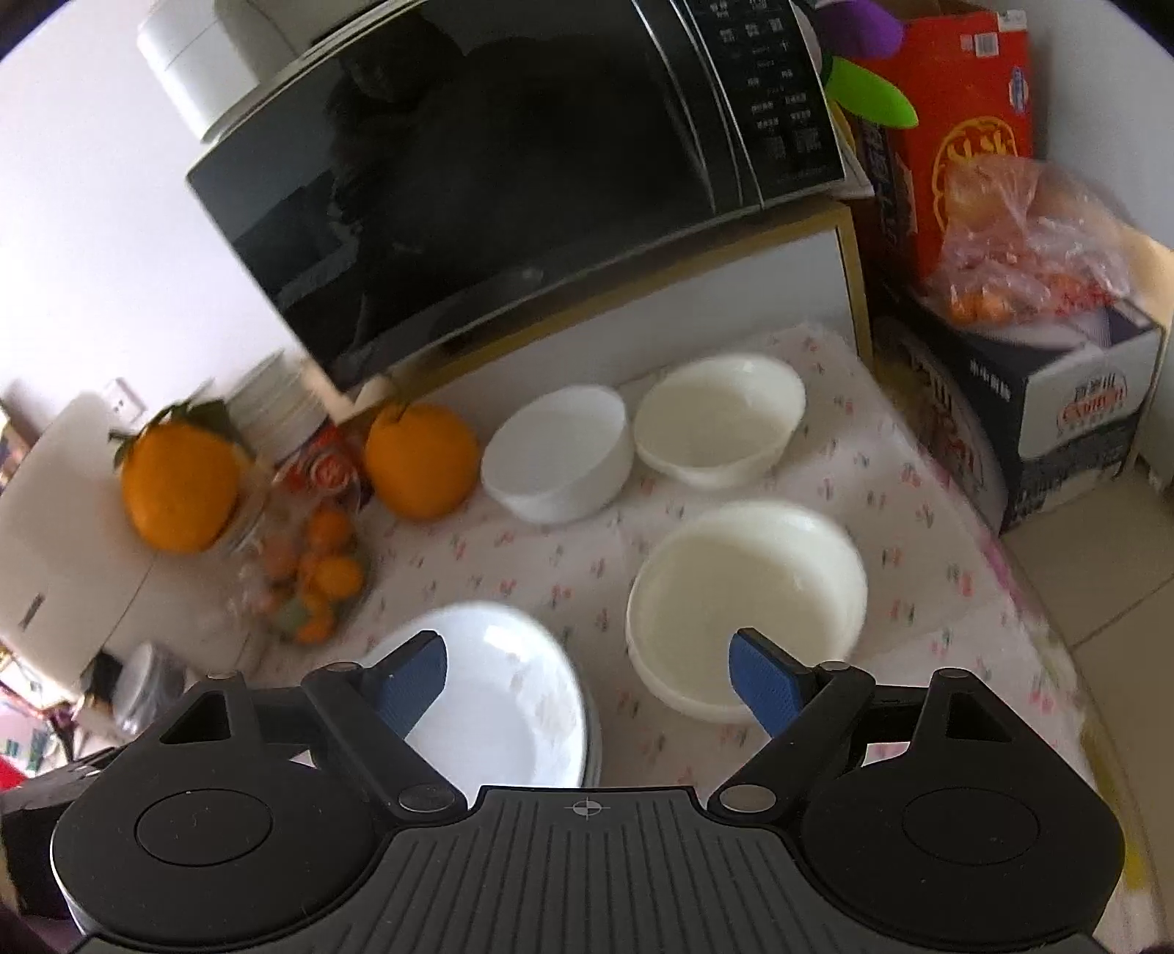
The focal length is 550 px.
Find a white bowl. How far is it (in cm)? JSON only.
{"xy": [558, 463], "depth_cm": 42.1}
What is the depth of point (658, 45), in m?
0.26
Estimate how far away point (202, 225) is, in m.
0.42
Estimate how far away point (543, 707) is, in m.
0.27
